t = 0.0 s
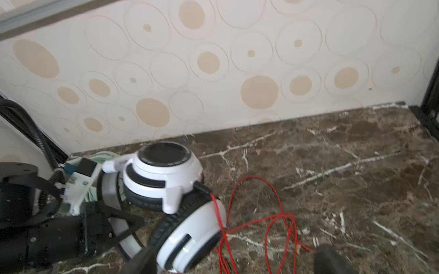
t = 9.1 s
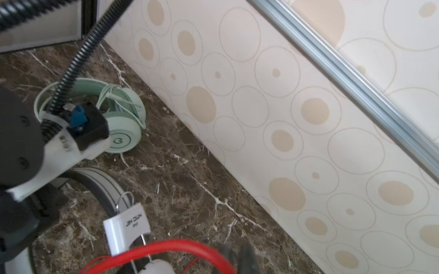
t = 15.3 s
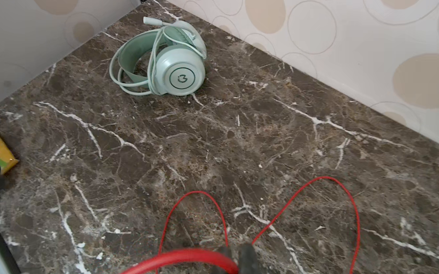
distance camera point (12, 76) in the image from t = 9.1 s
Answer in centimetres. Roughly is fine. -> 55 centimeters
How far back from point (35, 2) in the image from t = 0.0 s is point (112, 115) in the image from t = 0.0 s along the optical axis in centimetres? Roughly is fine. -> 25 centimeters
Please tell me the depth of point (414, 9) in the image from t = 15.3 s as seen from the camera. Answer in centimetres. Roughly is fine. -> 30 centimeters
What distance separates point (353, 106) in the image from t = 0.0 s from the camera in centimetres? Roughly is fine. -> 59 centimeters
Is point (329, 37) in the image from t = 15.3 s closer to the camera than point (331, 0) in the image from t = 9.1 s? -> no
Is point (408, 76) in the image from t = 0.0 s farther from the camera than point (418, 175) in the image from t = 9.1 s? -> yes
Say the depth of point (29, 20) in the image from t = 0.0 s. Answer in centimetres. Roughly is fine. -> 51 centimeters
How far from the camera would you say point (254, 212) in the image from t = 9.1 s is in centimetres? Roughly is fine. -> 64 centimeters
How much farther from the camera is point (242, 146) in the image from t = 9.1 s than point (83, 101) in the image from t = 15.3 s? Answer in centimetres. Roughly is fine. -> 9 centimeters
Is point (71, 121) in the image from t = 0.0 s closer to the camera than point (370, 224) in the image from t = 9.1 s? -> no
